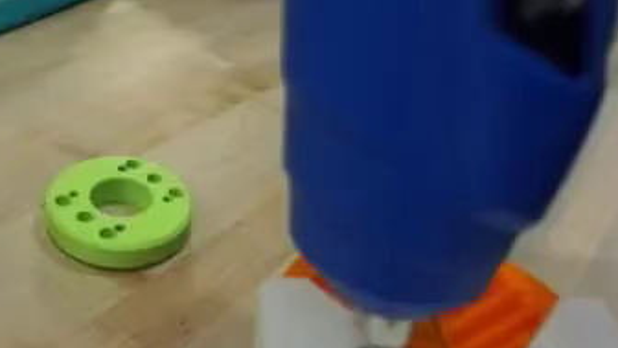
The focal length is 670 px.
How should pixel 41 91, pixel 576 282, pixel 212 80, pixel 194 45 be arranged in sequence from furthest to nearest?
pixel 194 45 → pixel 212 80 → pixel 41 91 → pixel 576 282

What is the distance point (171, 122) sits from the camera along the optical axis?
0.511 m

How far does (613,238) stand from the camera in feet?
1.698

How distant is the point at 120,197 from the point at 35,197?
0.053 meters

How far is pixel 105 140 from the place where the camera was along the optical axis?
472mm

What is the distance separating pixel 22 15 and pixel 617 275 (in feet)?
1.695

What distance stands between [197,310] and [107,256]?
2.32 inches

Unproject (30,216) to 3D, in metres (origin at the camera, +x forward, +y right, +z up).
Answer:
(0.394, -0.171, -0.026)

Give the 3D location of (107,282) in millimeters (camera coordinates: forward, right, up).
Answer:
(365, -113, -61)

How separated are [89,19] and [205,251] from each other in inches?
12.66

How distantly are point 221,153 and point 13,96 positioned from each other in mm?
166

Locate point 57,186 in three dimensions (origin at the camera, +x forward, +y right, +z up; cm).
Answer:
(38.9, -15.1, -0.8)

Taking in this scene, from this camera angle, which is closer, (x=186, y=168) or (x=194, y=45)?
(x=186, y=168)

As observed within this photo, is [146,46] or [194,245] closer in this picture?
[194,245]

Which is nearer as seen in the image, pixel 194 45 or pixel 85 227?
pixel 85 227

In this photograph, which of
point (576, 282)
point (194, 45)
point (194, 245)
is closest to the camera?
point (194, 245)

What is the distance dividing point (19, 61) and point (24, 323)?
279mm

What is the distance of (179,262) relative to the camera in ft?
1.286

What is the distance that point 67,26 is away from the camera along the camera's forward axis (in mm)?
599

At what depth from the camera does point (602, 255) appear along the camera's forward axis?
0.497m

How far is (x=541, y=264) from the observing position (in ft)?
1.557

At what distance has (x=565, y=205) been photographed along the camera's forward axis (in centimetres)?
54.3

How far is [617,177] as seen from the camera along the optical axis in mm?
593
